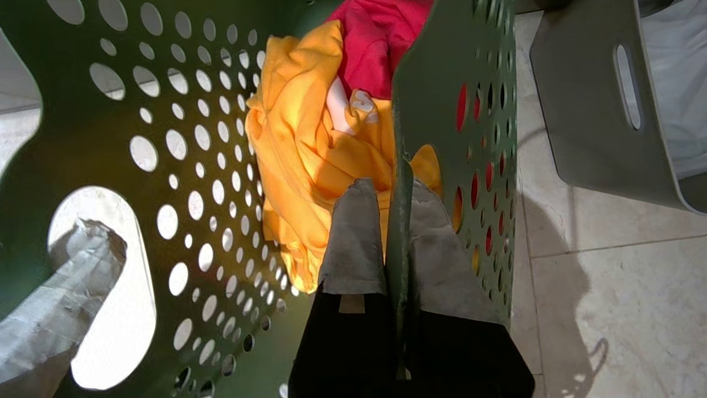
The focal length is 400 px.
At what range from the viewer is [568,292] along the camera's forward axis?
26.34 inches

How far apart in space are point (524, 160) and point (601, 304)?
276 mm

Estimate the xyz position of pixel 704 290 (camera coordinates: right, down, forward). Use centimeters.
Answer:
(57.5, 14.9, 64.0)

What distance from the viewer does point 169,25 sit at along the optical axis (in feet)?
0.65

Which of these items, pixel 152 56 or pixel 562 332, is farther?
pixel 562 332

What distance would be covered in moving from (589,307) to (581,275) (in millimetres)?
58

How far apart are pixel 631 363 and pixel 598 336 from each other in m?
0.07

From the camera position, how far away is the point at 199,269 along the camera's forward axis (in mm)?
220

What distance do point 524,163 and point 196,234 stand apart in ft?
1.91

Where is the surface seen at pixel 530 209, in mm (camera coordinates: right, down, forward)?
(298, 18, 665)

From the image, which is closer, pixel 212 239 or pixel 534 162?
pixel 212 239

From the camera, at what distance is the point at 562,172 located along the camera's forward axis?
0.63 meters

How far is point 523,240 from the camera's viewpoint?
26.02 inches

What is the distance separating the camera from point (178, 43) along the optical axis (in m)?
0.20

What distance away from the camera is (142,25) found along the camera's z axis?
185 millimetres

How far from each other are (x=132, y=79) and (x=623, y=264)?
74.5 centimetres

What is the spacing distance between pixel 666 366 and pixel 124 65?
0.86 m

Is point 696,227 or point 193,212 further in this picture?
point 696,227

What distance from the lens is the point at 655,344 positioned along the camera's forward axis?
0.66 meters

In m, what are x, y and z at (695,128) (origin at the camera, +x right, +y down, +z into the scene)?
(0.433, -0.088, 0.497)

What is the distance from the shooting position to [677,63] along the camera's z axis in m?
0.50
